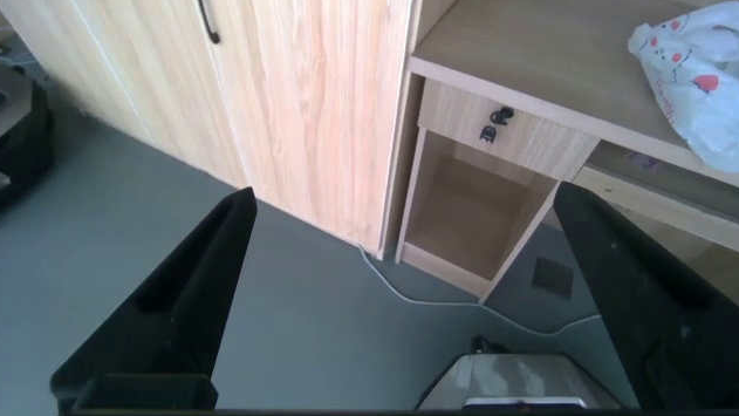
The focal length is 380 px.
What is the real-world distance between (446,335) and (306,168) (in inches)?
22.63

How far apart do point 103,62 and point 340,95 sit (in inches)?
29.57

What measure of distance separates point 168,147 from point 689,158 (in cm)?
127.6

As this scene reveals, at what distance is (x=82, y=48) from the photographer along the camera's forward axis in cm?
102.7

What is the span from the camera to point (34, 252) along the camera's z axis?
3.649 feet

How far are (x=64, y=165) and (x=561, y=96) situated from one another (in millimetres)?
1539

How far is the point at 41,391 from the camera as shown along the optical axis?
88.8 centimetres

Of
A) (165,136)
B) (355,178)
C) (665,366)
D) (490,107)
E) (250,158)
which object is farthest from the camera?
(165,136)

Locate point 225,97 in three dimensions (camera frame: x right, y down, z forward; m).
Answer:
(-0.333, -0.253, 0.886)

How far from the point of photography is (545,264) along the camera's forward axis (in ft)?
3.791

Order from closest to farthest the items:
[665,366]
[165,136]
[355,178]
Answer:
1. [665,366]
2. [355,178]
3. [165,136]

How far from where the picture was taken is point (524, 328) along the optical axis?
104.6 cm

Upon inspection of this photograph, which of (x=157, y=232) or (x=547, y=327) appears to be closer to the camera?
(x=547, y=327)

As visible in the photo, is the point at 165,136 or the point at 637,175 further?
the point at 165,136

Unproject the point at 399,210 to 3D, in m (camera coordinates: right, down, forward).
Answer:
(0.076, 0.008, 0.989)

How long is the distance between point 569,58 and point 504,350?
0.722 metres

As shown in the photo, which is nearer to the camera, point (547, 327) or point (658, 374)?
point (658, 374)

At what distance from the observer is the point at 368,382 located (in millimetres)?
944

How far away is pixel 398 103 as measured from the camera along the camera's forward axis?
2.242ft

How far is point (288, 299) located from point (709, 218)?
3.004ft

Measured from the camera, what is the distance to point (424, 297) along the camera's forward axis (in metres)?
1.091

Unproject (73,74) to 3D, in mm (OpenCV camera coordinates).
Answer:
(-894, -403, 1150)

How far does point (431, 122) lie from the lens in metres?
0.697
